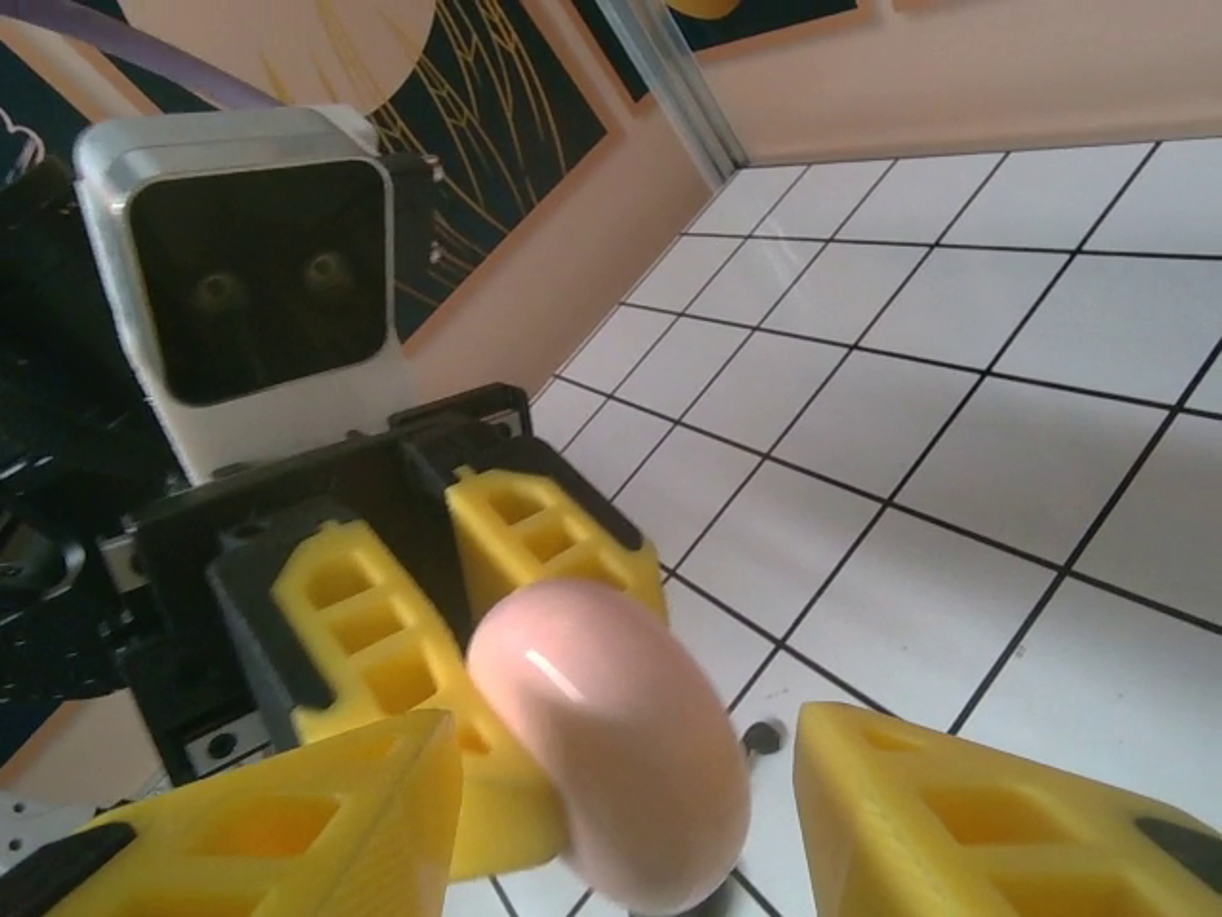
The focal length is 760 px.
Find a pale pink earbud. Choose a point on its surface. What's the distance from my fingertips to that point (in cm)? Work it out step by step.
Where the fingertips would meet: at (627, 744), depth ≈ 9.3 cm
Pale pink earbud: at (583, 673), depth ≈ 9.5 cm
Forward = object depth - fingertip depth = 9.5 - 9.3 = 0.2 cm
Right of the fingertips ≈ -0.6 cm
Down from the fingertips ≈ -0.8 cm
Distance = sqrt(forward^2 + right^2 + down^2) = sqrt(0.2^2 + (-0.6)^2 + (-0.8)^2) = 1.0 cm
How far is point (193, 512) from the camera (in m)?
0.136
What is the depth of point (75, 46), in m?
0.549
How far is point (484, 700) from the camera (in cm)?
10.8
